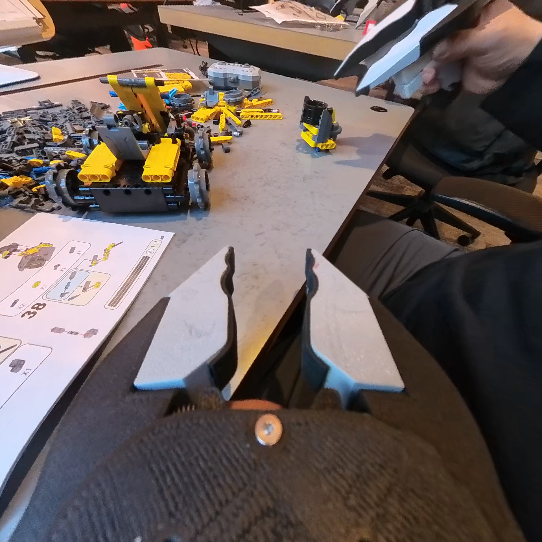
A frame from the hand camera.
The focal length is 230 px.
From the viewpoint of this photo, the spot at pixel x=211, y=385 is 6.9 cm away.
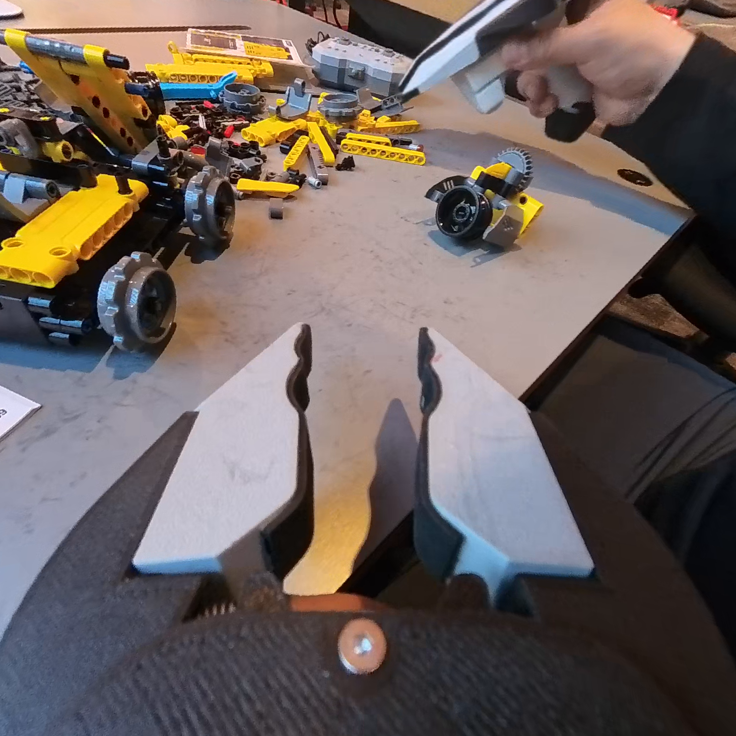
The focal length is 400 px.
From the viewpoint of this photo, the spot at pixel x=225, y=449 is 8.3 cm away.
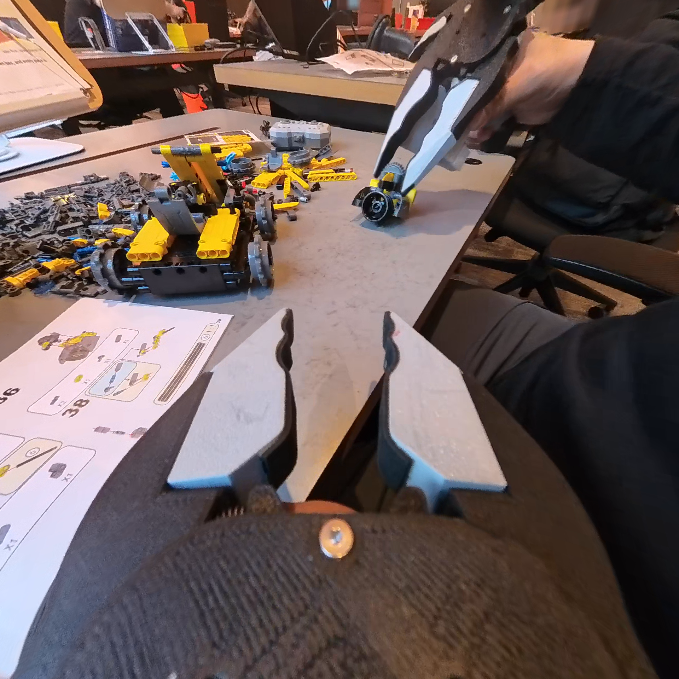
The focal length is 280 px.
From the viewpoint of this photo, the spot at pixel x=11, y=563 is 10.8 cm away.
